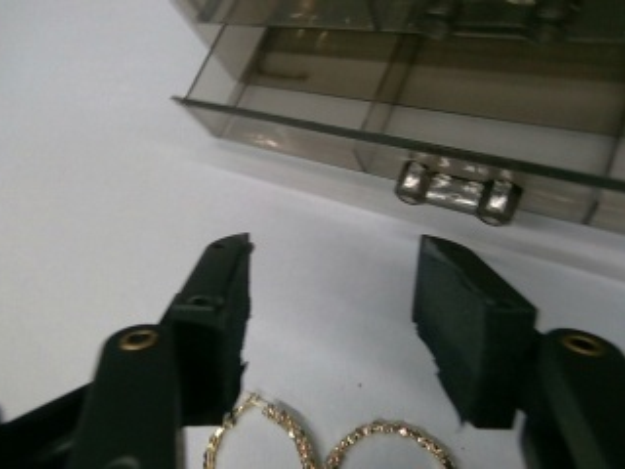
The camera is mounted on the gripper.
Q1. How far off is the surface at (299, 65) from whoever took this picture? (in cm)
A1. That's 19.0 centimetres.

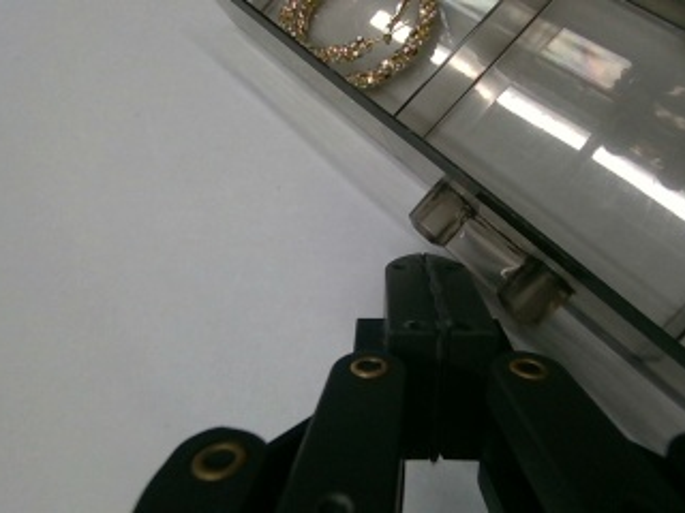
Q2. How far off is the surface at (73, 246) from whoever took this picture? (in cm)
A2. That's 15.4 centimetres.

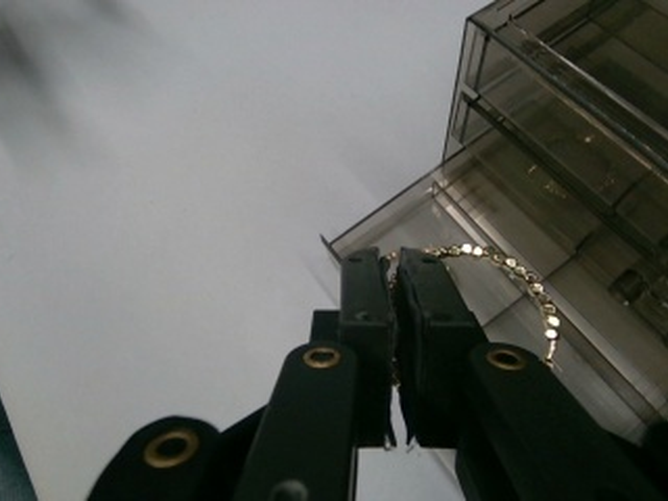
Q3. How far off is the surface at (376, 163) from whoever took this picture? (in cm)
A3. That's 26.3 centimetres.

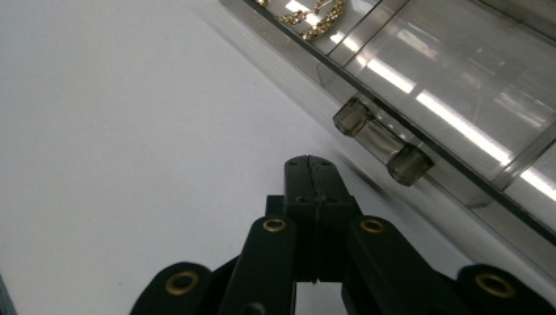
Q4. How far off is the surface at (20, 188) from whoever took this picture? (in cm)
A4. That's 15.8 centimetres.

